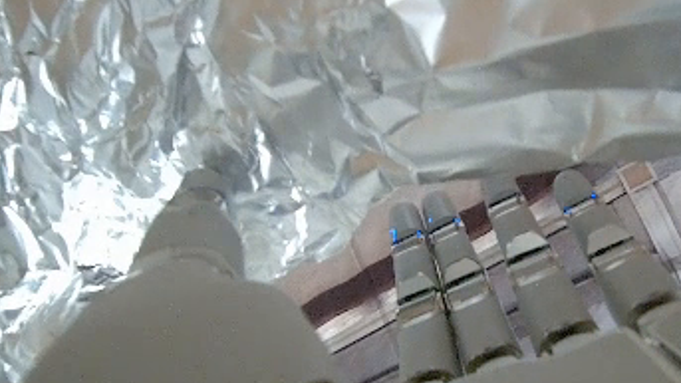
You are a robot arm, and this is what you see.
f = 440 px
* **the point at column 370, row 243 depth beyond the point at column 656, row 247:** 6.9in
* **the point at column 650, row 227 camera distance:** 14.5in
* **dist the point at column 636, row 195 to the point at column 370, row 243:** 11.6in
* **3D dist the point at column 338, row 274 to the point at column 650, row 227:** 13.9in
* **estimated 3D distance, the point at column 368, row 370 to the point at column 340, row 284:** 4.1in
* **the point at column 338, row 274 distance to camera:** 22.0in
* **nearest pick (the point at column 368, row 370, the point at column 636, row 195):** the point at column 636, row 195
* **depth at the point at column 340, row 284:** 21.9in
